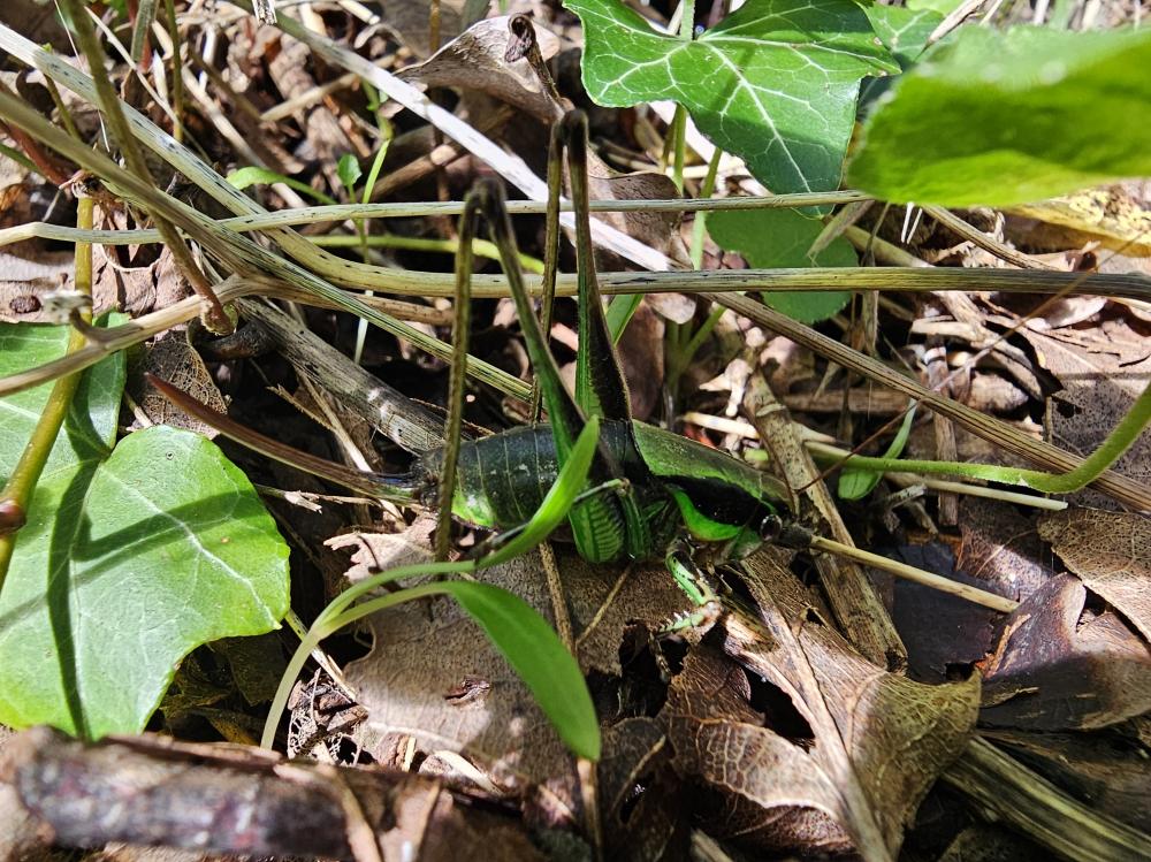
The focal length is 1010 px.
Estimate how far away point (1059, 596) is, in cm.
7.7
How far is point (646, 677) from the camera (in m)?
0.071
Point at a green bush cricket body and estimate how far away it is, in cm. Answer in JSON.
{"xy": [531, 457], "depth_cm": 7.1}
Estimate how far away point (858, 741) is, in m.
0.065
